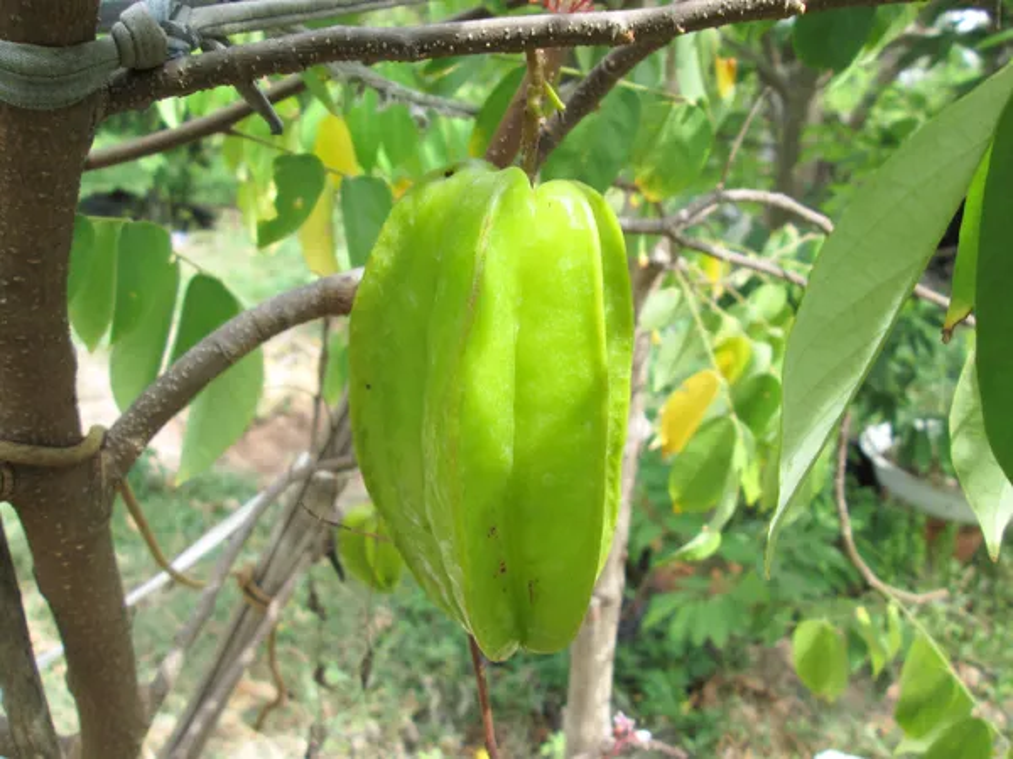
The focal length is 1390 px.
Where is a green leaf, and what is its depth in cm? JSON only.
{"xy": [223, 390], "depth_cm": 40.8}
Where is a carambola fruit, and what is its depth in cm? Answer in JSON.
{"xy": [495, 397], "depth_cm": 28.4}
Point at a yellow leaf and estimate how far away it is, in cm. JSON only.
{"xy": [325, 206], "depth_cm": 49.5}
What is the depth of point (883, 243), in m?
0.261
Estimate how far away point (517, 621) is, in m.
0.296
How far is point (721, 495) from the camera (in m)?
0.449
